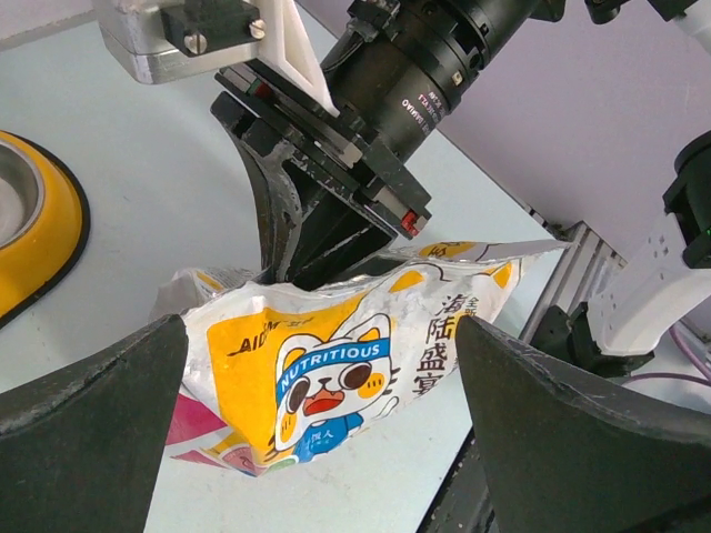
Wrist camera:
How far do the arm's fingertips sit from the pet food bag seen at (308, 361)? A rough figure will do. 16 centimetres, roughly.
